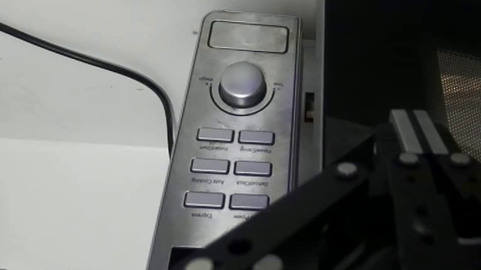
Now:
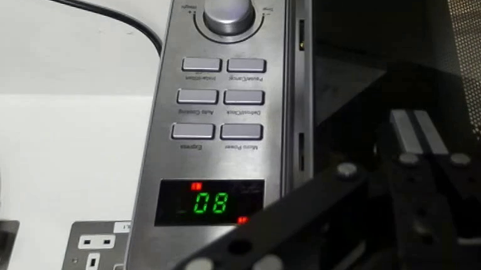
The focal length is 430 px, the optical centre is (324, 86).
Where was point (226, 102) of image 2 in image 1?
[236, 172]
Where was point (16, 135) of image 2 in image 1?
[13, 181]
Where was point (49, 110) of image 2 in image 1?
[48, 156]
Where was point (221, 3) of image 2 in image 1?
[236, 77]
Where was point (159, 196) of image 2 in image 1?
[169, 263]
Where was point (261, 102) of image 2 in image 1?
[269, 174]
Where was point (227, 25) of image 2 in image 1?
[241, 99]
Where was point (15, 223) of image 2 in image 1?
out of view
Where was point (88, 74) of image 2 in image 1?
[92, 124]
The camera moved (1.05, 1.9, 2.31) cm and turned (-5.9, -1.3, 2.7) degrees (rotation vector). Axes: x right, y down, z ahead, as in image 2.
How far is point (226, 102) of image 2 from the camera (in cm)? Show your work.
Match in image 1: (236, 172)
Lens distortion: small
With the camera's turn undone = (236, 172) rotated by (5.9, 1.3, -2.7) degrees = (250, 130)
Parallax in y = 130 - 102 = 28 px
Pixels from centre = 130 - 86 = 44 px
Depth = (focal length * move down - pixels from centre * move ahead) / parallax = (430 * 1.9 - 44 * 2.31) / 28 = (817 - 101.64) / 28 = 715.36 / 28 = 25.5 cm
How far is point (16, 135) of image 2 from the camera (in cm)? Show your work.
Match in image 1: (13, 181)
Lens distortion: small
With the camera's turn undone = (13, 181) rotated by (5.9, 1.3, -2.7) degrees = (37, 148)
Parallax in x = 37 - 16 = 21 px
Pixels from centre = 37 - 324 = -287 px
Depth = (focal length * move right - pixels from centre * move ahead) / parallax = (430 * 1.05 - (-287) * 2.31) / 21 = (451.5 - (-662.97)) / 21 = 1114.47 / 21 = 53.1 cm
